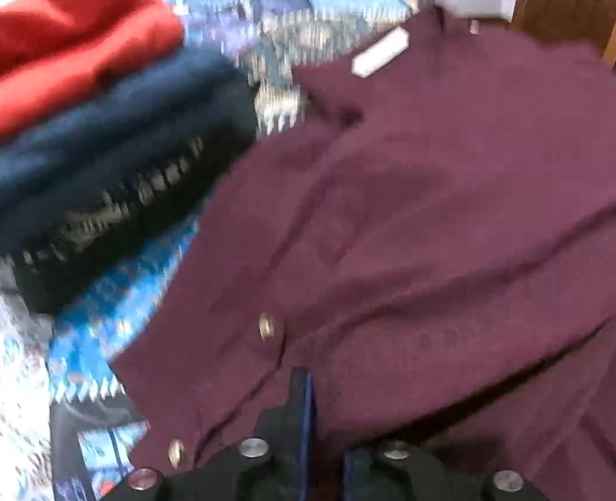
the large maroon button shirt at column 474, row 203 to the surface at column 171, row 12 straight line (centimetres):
22
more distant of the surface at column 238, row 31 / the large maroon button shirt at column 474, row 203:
surface at column 238, row 31
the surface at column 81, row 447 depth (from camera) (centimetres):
20
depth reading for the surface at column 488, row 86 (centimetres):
22
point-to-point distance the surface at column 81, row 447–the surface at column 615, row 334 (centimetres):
34
